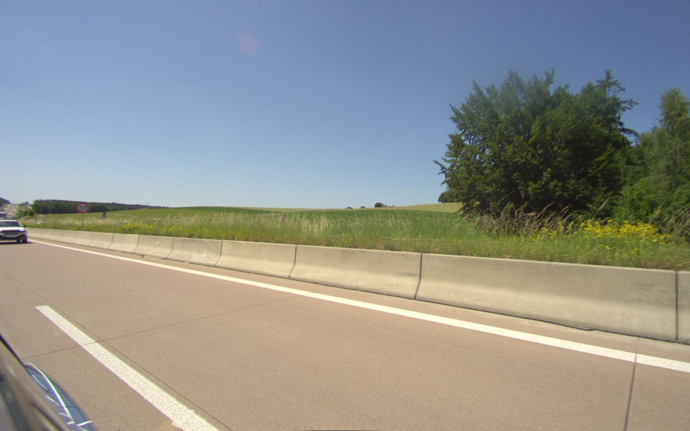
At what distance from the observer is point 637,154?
38118mm

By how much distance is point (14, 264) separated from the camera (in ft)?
41.7

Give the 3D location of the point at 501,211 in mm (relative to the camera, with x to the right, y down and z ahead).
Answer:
(16368, -330, 36352)

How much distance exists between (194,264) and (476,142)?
35.1m

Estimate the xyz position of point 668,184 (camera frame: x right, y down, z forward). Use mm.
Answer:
(25828, -2251, 28124)

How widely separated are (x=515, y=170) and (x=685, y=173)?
12369 mm

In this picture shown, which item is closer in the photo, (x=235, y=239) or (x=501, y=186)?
(x=235, y=239)

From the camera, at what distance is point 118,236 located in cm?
1762

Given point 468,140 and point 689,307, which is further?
point 468,140

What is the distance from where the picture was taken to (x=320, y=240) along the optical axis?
8.87 m

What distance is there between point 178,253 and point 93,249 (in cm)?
959

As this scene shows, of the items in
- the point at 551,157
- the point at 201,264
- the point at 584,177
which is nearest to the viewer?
the point at 201,264

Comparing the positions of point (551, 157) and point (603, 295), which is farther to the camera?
point (551, 157)

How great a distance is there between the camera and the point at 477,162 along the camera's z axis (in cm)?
3986

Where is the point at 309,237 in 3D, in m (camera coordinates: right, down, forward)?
(-0.79, 0.61, 9.47)

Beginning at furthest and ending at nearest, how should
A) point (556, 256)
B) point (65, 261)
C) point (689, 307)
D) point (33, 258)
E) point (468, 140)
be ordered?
1. point (468, 140)
2. point (33, 258)
3. point (65, 261)
4. point (556, 256)
5. point (689, 307)

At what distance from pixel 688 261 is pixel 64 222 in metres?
33.0

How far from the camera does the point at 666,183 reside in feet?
95.1

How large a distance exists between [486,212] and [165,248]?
3275cm

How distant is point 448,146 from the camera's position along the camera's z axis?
41421 millimetres

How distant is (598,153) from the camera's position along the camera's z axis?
34.6 metres

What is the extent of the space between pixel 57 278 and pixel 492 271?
10.5 meters

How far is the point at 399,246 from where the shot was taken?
738 centimetres
